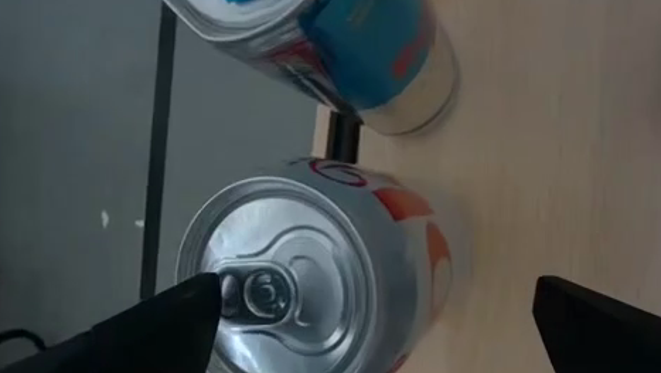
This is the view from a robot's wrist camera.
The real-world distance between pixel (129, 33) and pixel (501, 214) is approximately 1698 millimetres.
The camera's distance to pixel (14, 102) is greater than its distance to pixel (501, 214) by 1670 millimetres.
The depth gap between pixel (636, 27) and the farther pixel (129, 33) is 1440 millimetres.
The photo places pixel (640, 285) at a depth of 170 millimetres.
